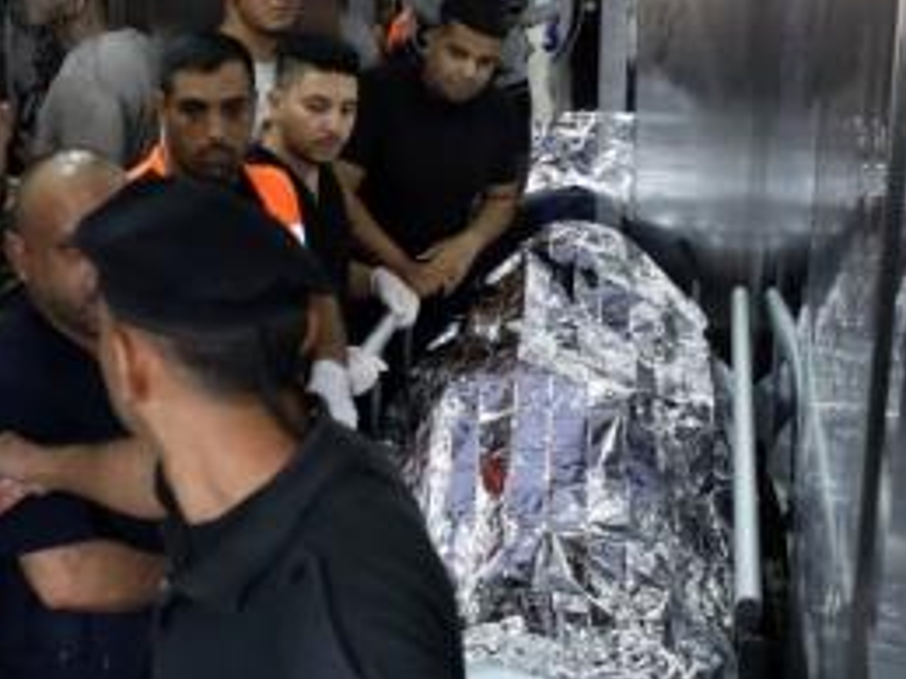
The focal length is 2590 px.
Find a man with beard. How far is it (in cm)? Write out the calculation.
Pixel: (239, 169)
Edge pixels: (173, 43), (351, 425)
Size in pixels = √((351 − 173)² + (425 − 43)²) = 421 px
Physical size ≈ 67.5 cm
Distance from the camera = focal length × physical size / size in pixels = 2590 × 67.5 / 421 = 415.3 cm
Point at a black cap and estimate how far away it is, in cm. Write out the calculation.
Pixel: (194, 257)
Edge pixels: (78, 236), (323, 281)
Size in pixels = √((323 − 78)² + (281 − 236)²) = 249 px
Physical size ≈ 25.7 cm
Distance from the camera = focal length × physical size / size in pixels = 2590 × 25.7 / 249 = 267.3 cm
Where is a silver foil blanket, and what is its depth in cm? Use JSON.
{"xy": [582, 474], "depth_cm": 373.7}
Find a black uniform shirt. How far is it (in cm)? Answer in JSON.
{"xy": [19, 638], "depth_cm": 330.2}
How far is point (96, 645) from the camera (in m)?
3.346
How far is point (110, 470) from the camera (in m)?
3.232
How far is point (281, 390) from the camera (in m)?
2.679
